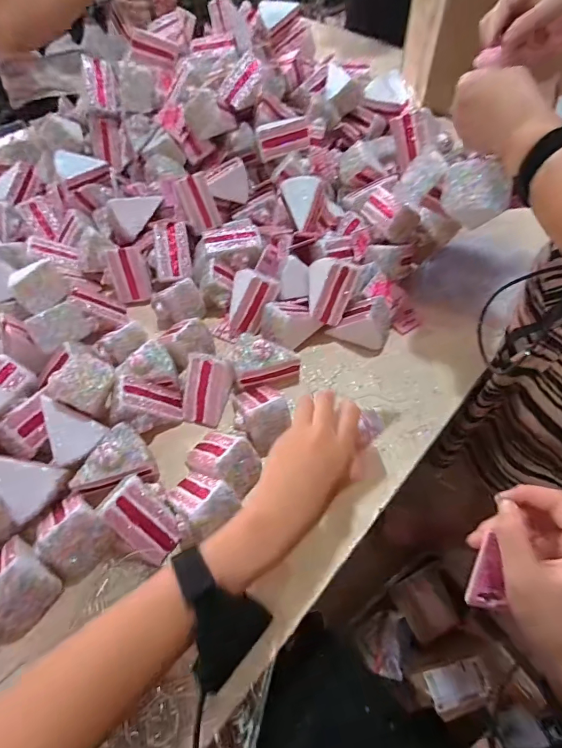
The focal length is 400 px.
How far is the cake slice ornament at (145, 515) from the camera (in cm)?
42.1
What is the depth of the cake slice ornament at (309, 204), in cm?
63.6
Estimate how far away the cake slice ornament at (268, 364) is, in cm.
54.0
